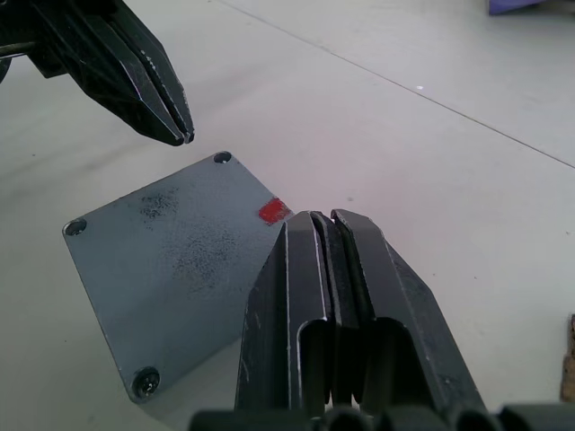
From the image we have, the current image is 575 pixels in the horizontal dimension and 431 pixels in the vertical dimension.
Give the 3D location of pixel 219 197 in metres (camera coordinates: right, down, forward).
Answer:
(-0.026, -0.006, 0.140)

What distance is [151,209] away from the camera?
0.13 metres

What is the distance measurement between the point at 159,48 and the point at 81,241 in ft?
0.25

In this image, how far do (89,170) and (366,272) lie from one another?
0.24 meters

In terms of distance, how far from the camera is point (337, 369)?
0.207 feet

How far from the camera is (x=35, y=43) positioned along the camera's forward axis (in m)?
0.13

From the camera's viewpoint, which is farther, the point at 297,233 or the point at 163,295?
the point at 163,295

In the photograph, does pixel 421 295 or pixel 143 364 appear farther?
pixel 143 364

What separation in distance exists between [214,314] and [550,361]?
0.14 metres

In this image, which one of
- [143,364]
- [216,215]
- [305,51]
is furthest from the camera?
[305,51]

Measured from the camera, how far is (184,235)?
0.12 m

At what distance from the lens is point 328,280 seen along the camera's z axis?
0.07 meters

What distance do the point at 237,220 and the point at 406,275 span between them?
0.251ft

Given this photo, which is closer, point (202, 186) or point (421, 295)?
point (421, 295)

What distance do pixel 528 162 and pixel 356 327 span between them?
0.744 ft

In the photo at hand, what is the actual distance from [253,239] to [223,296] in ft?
0.08

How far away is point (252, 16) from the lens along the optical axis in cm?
40.2

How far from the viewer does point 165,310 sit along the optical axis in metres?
0.11

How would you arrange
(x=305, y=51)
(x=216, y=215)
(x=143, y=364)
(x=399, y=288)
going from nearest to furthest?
(x=399, y=288) → (x=143, y=364) → (x=216, y=215) → (x=305, y=51)

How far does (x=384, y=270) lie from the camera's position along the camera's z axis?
6.6cm

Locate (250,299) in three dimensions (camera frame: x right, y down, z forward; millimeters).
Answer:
(-7, 17, 69)

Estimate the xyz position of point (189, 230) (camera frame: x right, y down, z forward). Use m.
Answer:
(-0.034, 0.006, 0.126)

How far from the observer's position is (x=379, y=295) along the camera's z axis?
61mm
